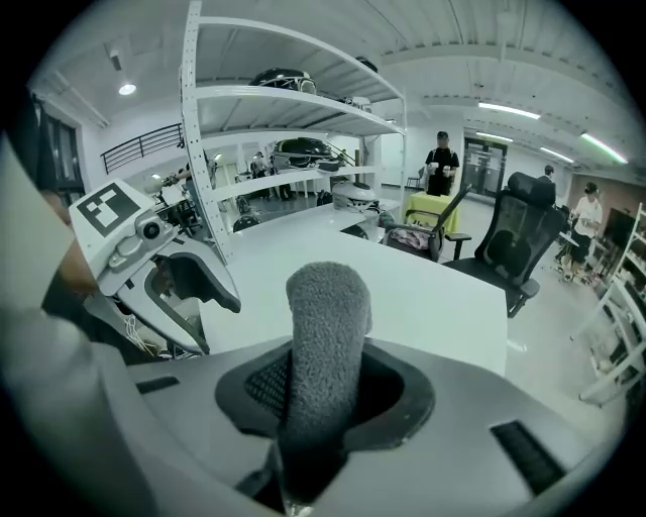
Prompt: I want the depth gap: how far behind the spot at pixel x=191, y=241 is the spot at pixel x=402, y=304?
Response: 18.1 cm

Prompt: How far away does the spot at pixel x=365, y=154 sit from the point where this was shot?
Response: 179.7 cm

Prompt: How much more distant from the viewpoint is the spot at pixel x=342, y=172 than the spot at pixel x=295, y=257?
Response: 35.3 cm

Prompt: Quick one: the spot at pixel x=451, y=236 or the spot at pixel x=274, y=322, which is farther out from the camera?
Response: the spot at pixel x=451, y=236

Prompt: The spot at pixel x=402, y=304 from the spot at pixel x=451, y=236, distance?
Response: 88.5 cm

Prompt: Estimate the distance that separates the spot at pixel x=342, y=172 and the spot at pixel x=295, y=257.
Response: 69.3 cm

